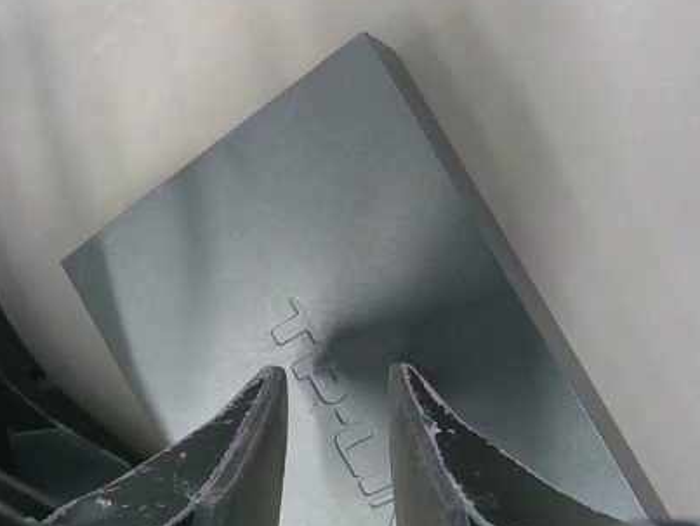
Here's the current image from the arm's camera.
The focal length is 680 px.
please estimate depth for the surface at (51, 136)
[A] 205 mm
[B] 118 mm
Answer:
A
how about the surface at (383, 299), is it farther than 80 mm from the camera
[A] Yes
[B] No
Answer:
A
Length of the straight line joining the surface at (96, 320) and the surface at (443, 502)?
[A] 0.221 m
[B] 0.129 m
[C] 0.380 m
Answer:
B
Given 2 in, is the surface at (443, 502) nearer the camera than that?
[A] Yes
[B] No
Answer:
B
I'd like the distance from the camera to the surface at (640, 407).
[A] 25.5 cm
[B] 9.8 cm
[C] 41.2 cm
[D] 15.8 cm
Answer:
D
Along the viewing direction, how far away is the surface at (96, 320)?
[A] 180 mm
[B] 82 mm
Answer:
A
